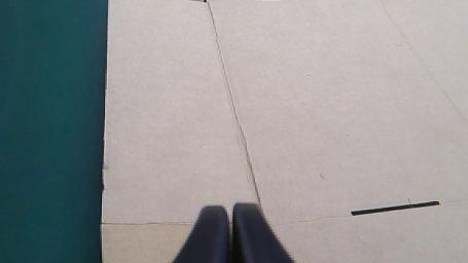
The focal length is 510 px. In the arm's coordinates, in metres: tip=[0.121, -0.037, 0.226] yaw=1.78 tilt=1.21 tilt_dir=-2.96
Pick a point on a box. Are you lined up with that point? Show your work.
Box: pixel (313, 92)
Where the gripper would land if lowered straight down: below the picture
Gap right in the picture ≈ 0.076 m
Gap up in the picture ≈ 0.230 m
Picture right, in the arm's axes = (cos(yaw), sin(yaw)) = (cos(1.78), sin(1.78)) = (-0.208, 0.978)
Picture up, in the arm's axes = (-sin(yaw), cos(yaw)) = (-0.978, -0.208)
Move = gap right × picture right + gap up × picture up = 0.076 × (-0.208, 0.978) + 0.230 × (-0.978, -0.208) = (-0.241, 0.026) m
New position = tip + move = (0.121, -0.037) + (-0.241, 0.026) = (-0.120, -0.011) m
Distance to move = √((-0.241)² + 0.026²) = 0.242 m
Lined up (within 0.02 m)? 0.242 ≥ 0.02, so no
